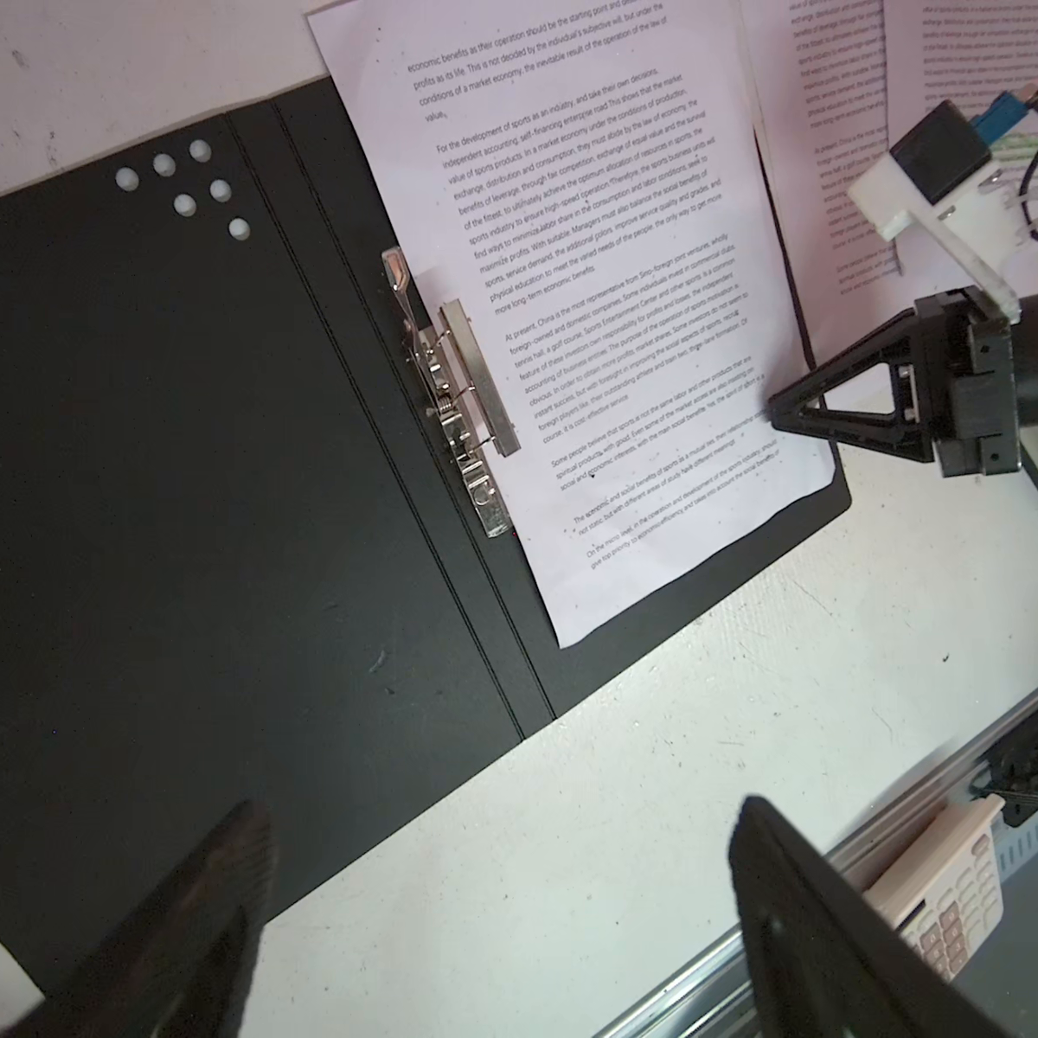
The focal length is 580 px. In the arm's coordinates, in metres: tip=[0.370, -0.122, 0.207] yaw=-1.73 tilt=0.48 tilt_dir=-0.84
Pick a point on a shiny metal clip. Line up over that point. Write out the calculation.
Shiny metal clip: pixel (449, 394)
Going straight down, the gripper lands at: (356, 586)
Gap right in the picture ~ 0.044 m
Gap up in the picture ~ 0.085 m
Picture right, in the arm's axes = (cos(yaw), sin(yaw)) = (cos(-1.73), sin(-1.73)) = (-0.159, -0.987)
Picture up, in the arm's axes = (-sin(yaw), cos(yaw)) = (0.987, -0.159)
Move = gap right * picture right + gap up * picture up = 0.044 * (-0.159, -0.987) + 0.085 * (0.987, -0.159) = (0.077, -0.057) m
Target = tip + move = (0.370, -0.122) + (0.077, -0.057) = (0.447, -0.179) m
Distance to move = sqrt(0.077**2 + (-0.057)**2) = 0.096 m
Lined up already (within 0.02 m)? 0.096 >= 0.02, so no
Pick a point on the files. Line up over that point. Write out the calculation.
Files: pixel (611, 296)
Going straight down, the gripper lands at: (356, 586)
Gap right in the picture ~ 0.133 m
Gap up in the picture ~ 0.135 m
Picture right, in the arm's axes = (cos(yaw), sin(yaw)) = (cos(-1.73), sin(-1.73)) = (-0.159, -0.987)
Picture up, in the arm's axes = (-sin(yaw), cos(yaw)) = (0.987, -0.159)
Move = gap right * picture right + gap up * picture up = 0.133 * (-0.159, -0.987) + 0.135 * (0.987, -0.159) = (0.112, -0.153) m
Target = tip + move = (0.370, -0.122) + (0.112, -0.153) = (0.482, -0.275) m
Distance to move = sqrt(0.112**2 + (-0.153)**2) = 0.190 m
Lined up already (within 0.02 m)? 0.190 >= 0.02, so no
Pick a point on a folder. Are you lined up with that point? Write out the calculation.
Folder: pixel (60, 466)
Going straight down, the gripper lands at: (356, 586)
Gap right in the picture ~ -0.116 m
Gap up in the picture ~ 0.054 m
Picture right, in the arm's axes = (cos(yaw), sin(yaw)) = (cos(-1.73), sin(-1.73)) = (-0.159, -0.987)
Picture up, in the arm's axes = (-sin(yaw), cos(yaw)) = (0.987, -0.159)
Move = gap right * picture right + gap up * picture up = -0.116 * (-0.159, -0.987) + 0.054 * (0.987, -0.159) = (0.072, 0.106) m
Target = tip + move = (0.370, -0.122) + (0.072, 0.106) = (0.442, -0.016) m
Distance to move = sqrt(0.072**2 + 0.106**2) = 0.128 m
Lined up (within 0.02 m)? 0.128 >= 0.02, so no
